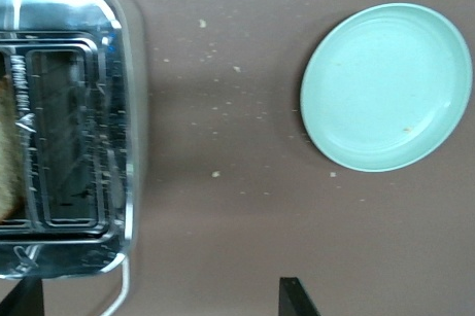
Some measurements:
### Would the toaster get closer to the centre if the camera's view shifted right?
No.

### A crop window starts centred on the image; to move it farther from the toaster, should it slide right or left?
Right.

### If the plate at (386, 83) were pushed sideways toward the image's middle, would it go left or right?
Left.

